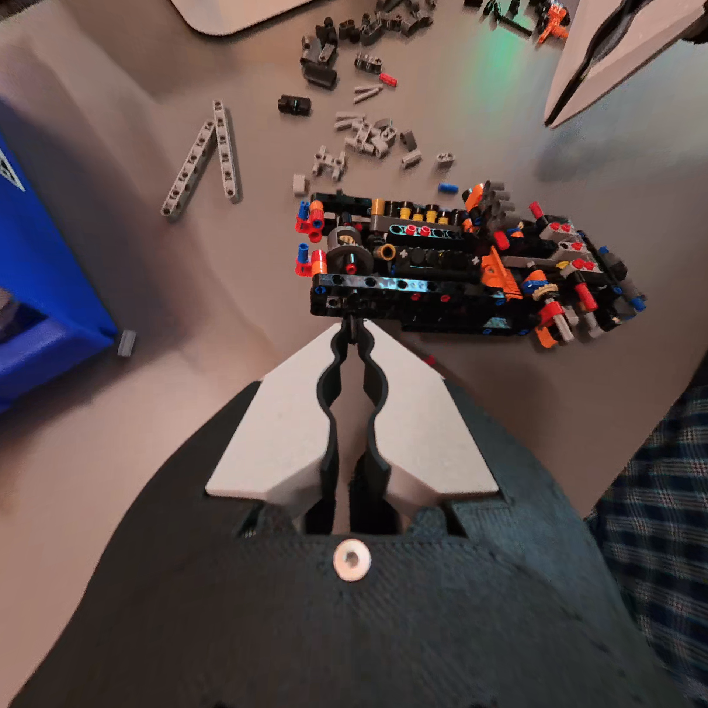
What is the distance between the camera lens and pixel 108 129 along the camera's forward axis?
0.753ft

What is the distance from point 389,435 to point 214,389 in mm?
157

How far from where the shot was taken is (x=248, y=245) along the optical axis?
0.712ft

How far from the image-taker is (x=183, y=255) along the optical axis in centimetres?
21.3

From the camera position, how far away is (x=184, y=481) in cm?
6.5

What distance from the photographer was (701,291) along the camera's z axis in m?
0.23

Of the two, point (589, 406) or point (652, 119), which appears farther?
point (652, 119)

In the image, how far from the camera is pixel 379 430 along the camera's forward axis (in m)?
0.08

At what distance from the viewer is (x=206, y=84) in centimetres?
24.3

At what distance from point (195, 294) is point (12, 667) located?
229mm

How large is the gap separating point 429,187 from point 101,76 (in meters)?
0.28

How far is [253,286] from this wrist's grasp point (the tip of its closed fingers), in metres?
0.10

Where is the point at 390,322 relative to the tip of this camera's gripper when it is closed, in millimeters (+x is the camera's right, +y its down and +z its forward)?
(26, -7, 59)

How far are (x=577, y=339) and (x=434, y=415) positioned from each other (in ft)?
0.64

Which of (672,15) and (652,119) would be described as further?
(652,119)

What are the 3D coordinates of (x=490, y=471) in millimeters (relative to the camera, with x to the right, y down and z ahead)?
(31, 27, 67)

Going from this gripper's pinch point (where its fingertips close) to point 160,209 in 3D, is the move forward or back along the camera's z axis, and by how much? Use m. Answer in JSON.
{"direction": "forward", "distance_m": 0.067}

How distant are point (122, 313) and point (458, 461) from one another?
232mm

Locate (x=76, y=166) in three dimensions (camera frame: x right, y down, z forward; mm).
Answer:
(-208, -140, 222)

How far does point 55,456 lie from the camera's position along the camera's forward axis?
183mm

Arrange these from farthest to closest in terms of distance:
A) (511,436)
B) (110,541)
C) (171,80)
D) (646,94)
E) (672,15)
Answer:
(646,94), (171,80), (672,15), (511,436), (110,541)

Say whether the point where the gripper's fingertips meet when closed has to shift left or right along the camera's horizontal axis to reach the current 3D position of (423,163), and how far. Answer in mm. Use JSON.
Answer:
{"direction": "right", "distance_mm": 55}

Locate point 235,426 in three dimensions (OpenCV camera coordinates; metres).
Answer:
(-0.031, 0.019, 0.079)

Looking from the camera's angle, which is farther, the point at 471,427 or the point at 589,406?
the point at 589,406

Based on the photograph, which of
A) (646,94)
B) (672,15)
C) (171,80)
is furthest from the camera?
(646,94)

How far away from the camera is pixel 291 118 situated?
0.24 m

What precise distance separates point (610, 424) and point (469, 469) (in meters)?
0.20
